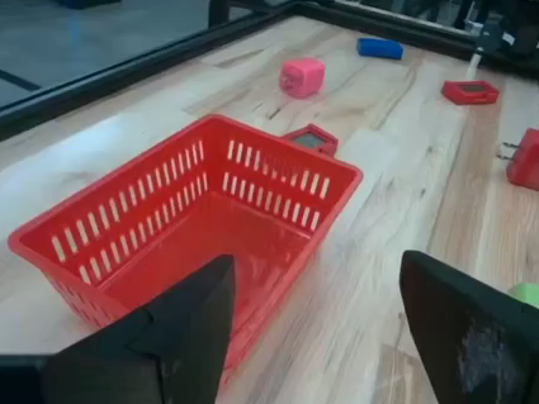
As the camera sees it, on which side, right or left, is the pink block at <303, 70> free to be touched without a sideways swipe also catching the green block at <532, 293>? Left
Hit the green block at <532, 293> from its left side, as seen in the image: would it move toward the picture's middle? No
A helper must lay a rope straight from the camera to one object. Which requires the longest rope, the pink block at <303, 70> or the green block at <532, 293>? The pink block
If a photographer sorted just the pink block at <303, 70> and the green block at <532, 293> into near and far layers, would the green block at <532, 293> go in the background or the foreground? The foreground
